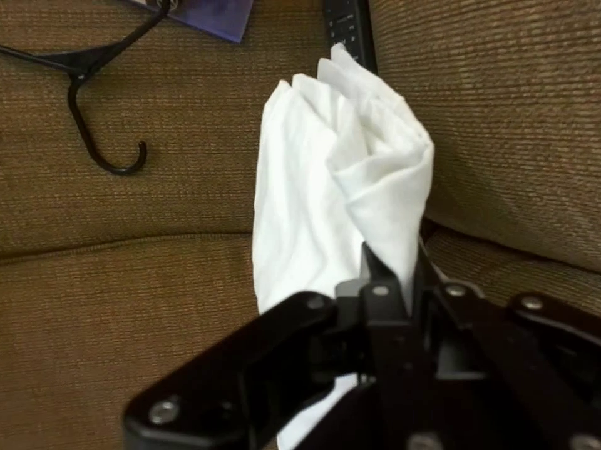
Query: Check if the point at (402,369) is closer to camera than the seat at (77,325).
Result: yes
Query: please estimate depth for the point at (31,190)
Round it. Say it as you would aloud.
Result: forty-four centimetres
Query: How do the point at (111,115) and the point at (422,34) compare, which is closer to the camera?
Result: the point at (422,34)
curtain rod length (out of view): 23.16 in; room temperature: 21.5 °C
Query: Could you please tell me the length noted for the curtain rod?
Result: The curtain rod's noted length is 23.16 in.
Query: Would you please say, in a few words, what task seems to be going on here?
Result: Picking up or handling a white cloth
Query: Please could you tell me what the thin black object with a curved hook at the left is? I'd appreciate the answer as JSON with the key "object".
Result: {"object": "clothes hanger"}
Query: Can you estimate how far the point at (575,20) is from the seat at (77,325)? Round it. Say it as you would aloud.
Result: forty-eight centimetres
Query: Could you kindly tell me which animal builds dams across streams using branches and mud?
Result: The beaver
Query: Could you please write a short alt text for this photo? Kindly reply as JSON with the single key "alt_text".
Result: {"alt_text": "A black gripper holding a white cloth above a brown upholstered surface, with a black hanger nearby"}
